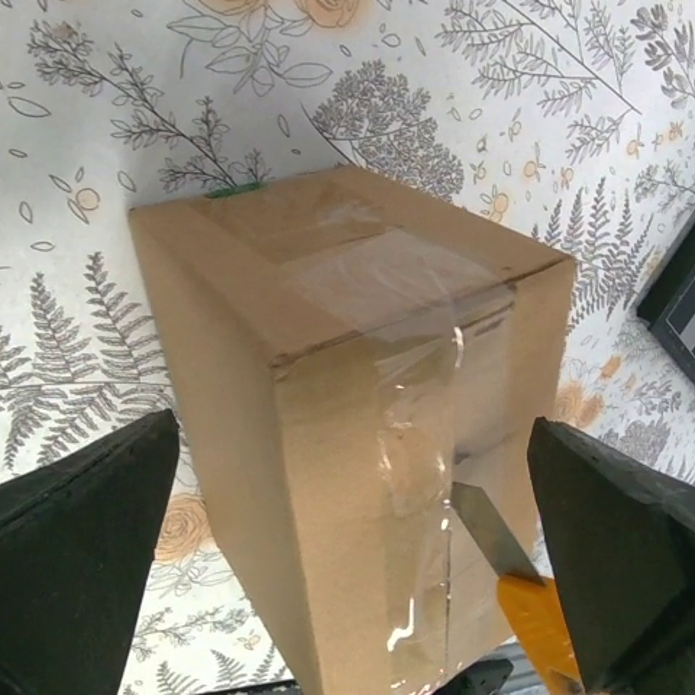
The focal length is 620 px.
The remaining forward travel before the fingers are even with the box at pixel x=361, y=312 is 0.8 inches.
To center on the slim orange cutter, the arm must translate right.
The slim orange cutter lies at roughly 6.6 inches from the camera.
